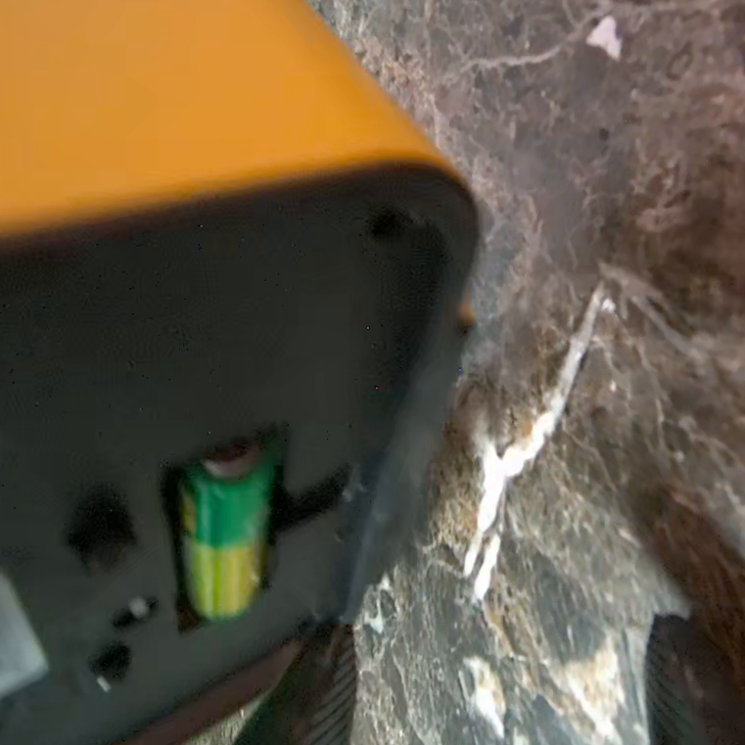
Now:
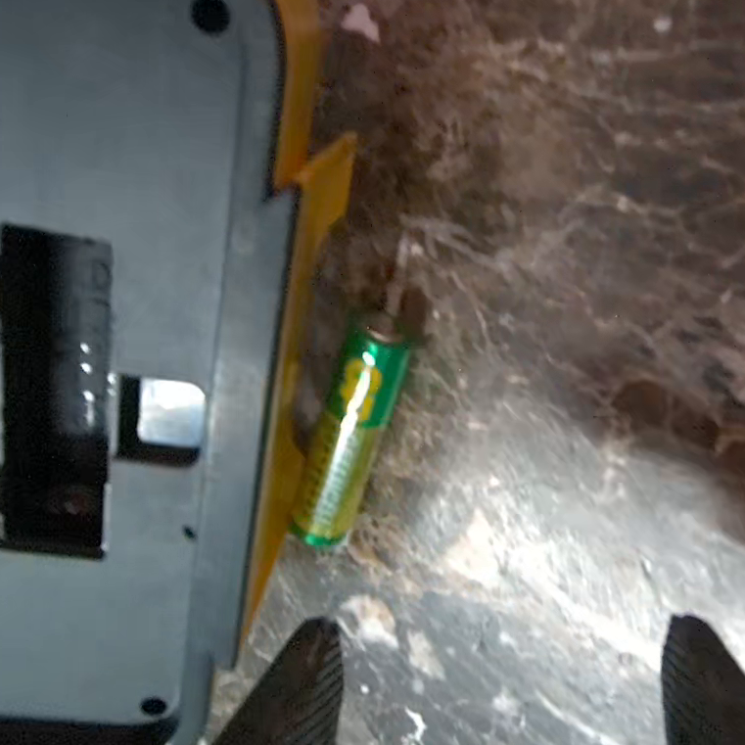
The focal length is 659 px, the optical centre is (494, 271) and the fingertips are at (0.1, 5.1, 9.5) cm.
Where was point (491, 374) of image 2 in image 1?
[657, 484]
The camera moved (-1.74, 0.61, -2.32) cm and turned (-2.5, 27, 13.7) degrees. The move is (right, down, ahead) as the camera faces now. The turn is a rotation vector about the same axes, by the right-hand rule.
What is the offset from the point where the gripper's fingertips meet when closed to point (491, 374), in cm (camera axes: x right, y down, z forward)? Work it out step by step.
Same point in image 1: (657, 484)
Lens distortion: small
With the camera's turn undone = (657, 484) rotated by (2.5, -27, -13.7) degrees = (385, 442)
Disparity in x = 385 - 491 = -106 px
Pixels from centre = 385 - 494 = -109 px
Depth = (focal length * move right - pixels from centre * move ahead) / disparity = (659 * (-1.74) - (-109) * (-2.32)) / (-106) = (-1146.66 - 252.88) / (-106) = -1399.54 / (-106) = 13.2 cm
Right of the camera: about -0.1 cm
Down from the camera: about 1.9 cm
Offset = (right, down, depth) - fingertips = (-0.1, 1.9, 13.2) - (0.1, 5.1, 9.5) = (-0.2, -3.2, 3.7) cm
If I closed now, would that point be between the fingertips? no
